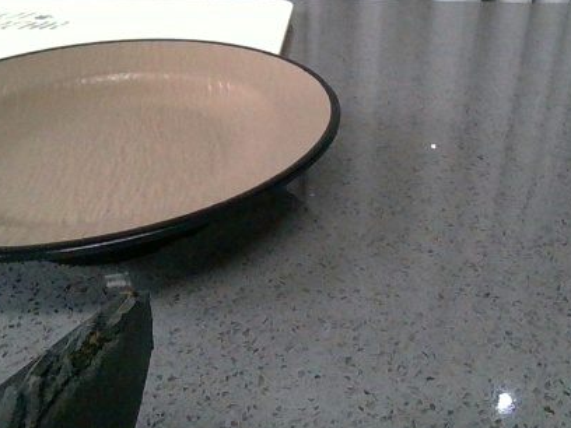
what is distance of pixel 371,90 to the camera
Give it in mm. 416 mm
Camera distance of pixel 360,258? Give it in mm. 247 mm
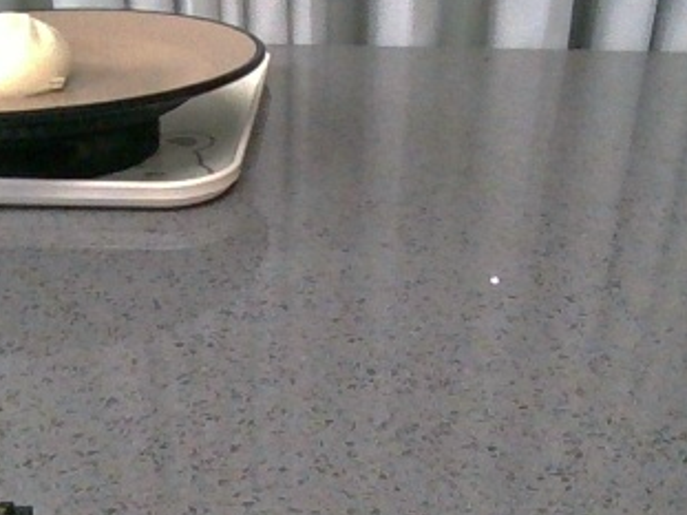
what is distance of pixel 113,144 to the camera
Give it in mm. 421 mm
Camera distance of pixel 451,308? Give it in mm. 321 mm
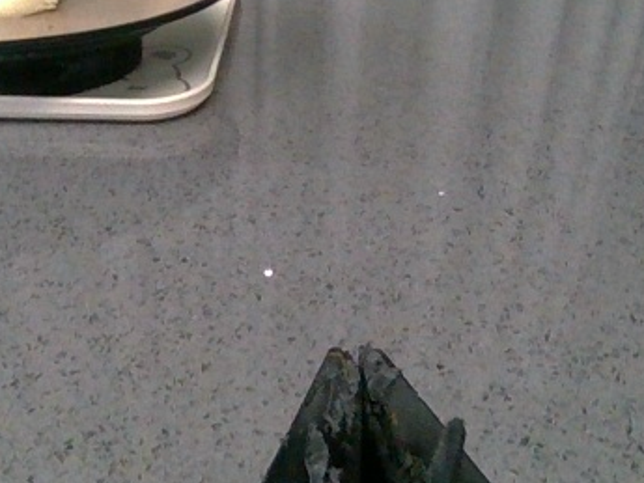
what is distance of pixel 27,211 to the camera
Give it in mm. 296 mm
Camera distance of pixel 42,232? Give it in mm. 284 mm
